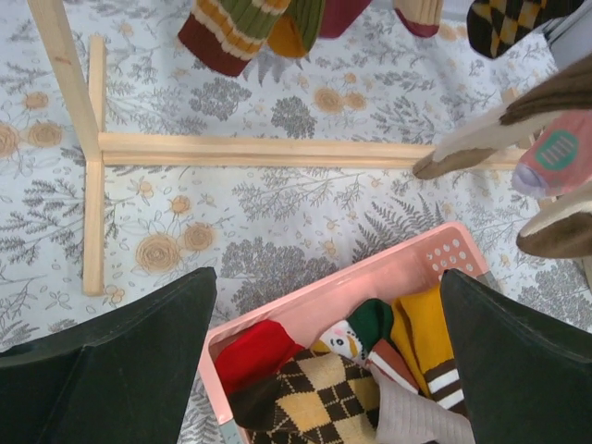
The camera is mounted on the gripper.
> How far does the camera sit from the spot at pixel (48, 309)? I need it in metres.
Estimated at 0.36m.
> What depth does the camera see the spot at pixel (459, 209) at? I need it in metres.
Approximately 0.52m.
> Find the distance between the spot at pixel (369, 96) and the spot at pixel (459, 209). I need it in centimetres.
Roughly 20cm in a straight line.
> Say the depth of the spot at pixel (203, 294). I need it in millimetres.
I'd say 139mm.
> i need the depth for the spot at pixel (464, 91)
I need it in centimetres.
Depth: 61cm.
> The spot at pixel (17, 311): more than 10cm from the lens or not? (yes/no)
Yes.
